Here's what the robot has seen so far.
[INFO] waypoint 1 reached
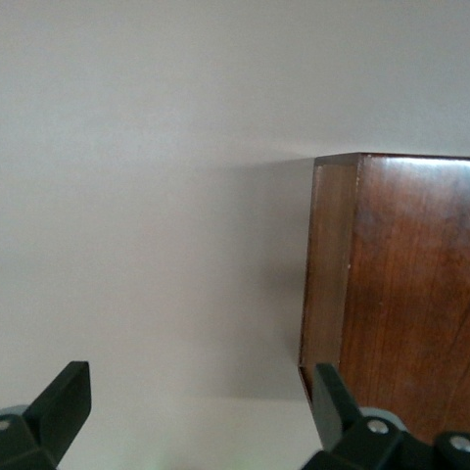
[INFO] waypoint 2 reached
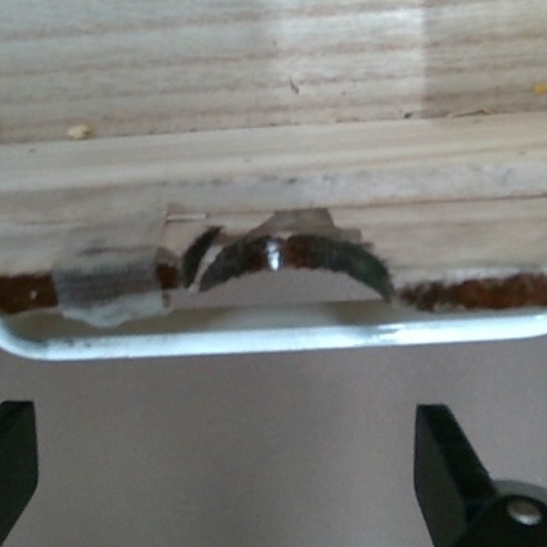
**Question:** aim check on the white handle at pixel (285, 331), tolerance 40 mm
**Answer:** Yes.

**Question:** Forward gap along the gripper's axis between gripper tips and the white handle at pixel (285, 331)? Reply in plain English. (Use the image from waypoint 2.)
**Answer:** 59 mm from the fingertips.

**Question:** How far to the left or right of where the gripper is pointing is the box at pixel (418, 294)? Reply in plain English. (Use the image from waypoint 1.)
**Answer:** 208 mm right, roughly.

